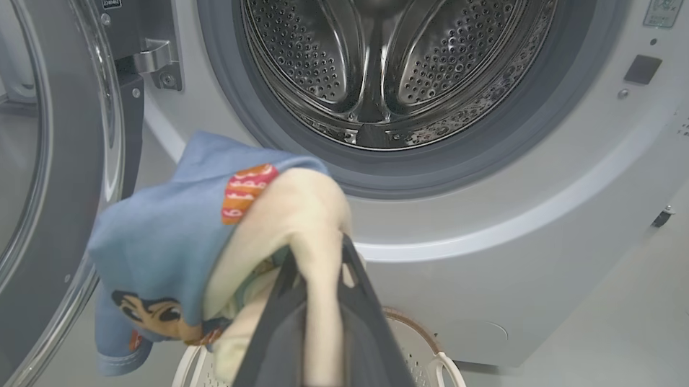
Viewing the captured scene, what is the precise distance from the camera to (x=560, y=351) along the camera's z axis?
2.286ft

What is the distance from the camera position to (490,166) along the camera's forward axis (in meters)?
0.381

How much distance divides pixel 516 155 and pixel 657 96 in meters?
0.119

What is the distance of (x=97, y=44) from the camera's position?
0.670 ft

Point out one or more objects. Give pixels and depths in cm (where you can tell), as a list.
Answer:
- hinge (157,59): 28.3 cm
- washing machine door (76,199)

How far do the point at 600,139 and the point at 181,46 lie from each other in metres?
0.390

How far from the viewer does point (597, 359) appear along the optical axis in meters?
0.709

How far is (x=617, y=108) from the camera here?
12.89 inches

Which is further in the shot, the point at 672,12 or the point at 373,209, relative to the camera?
the point at 373,209

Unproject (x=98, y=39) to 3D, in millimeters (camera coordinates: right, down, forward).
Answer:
(-152, -96, 204)

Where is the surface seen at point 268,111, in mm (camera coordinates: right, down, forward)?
(-75, -81, 342)

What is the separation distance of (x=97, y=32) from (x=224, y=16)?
10.8 centimetres

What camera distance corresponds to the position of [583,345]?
28.60 inches

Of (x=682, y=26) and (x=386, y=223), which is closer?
(x=682, y=26)

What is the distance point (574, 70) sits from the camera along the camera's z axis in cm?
31.8

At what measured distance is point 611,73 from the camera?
1.040 ft

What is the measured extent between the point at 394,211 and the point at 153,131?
0.271 m
